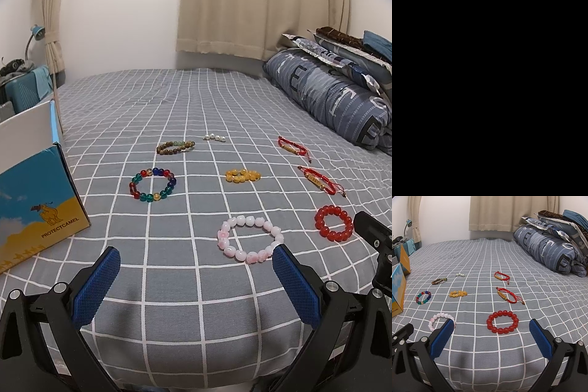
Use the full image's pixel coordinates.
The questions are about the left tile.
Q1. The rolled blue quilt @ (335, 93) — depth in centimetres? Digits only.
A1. 50.5

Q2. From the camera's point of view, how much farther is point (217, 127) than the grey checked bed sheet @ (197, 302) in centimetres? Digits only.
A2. 30.4

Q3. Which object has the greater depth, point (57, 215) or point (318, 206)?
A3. point (318, 206)

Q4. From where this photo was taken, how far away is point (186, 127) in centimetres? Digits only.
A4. 43.6

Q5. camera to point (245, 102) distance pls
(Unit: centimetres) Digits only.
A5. 70.9

